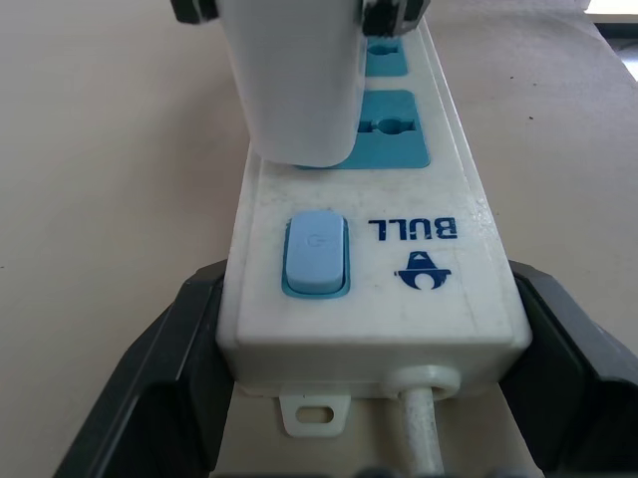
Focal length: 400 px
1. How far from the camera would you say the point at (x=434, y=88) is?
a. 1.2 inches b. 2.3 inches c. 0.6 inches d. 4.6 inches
d. 4.6 inches
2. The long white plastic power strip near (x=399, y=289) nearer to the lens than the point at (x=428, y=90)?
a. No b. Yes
b. Yes
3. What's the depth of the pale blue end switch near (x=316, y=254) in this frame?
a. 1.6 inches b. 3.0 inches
b. 3.0 inches
